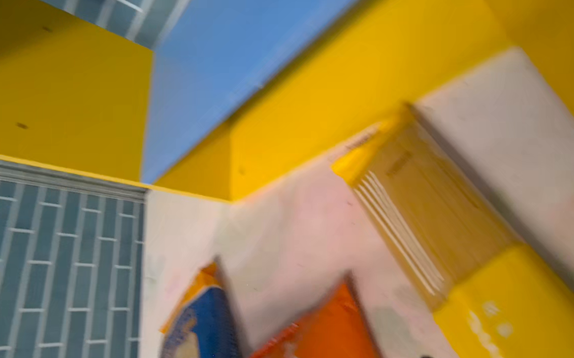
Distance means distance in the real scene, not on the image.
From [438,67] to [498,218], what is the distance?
0.142 meters

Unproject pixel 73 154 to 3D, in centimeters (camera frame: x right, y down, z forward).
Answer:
(-24.8, -2.7, 41.4)

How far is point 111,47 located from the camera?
0.485m

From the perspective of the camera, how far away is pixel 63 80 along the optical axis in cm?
43.2

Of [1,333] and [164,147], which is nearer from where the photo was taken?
[164,147]

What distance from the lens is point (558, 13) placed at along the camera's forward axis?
215 mm

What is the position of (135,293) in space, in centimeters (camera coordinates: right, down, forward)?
(-35.9, 25.7, 83.8)

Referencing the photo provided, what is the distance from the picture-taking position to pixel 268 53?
0.889ft

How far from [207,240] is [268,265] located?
7.21 inches

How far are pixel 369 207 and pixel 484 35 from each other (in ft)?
0.534

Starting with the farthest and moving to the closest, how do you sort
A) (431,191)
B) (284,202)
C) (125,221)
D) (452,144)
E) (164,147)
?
(125,221)
(284,202)
(164,147)
(452,144)
(431,191)

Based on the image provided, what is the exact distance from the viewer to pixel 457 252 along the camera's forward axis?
0.234 m

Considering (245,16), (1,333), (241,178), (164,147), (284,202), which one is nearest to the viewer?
(245,16)

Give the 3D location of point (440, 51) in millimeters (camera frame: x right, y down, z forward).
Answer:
(138, -107, 302)

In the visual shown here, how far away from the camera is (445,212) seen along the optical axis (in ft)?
0.807

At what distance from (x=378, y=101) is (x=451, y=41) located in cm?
8.3

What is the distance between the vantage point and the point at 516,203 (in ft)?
0.789

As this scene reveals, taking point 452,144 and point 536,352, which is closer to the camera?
point 536,352

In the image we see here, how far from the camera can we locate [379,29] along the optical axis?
363 mm

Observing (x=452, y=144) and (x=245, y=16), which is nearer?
(x=452, y=144)

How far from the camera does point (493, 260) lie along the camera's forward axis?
215 mm

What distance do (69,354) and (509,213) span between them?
82.1cm

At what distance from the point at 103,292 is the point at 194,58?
62.8 centimetres
